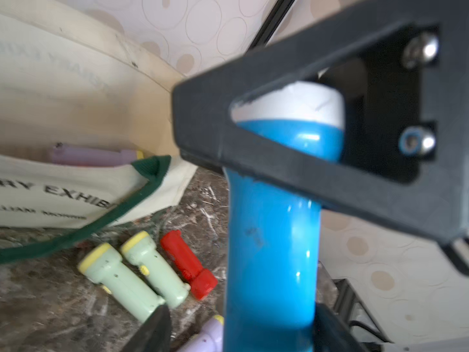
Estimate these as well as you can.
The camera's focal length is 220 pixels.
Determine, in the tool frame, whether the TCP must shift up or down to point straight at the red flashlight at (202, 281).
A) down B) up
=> A)
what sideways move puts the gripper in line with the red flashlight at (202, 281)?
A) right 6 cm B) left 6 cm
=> B)
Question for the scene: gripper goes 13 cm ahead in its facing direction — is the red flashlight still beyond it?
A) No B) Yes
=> B)
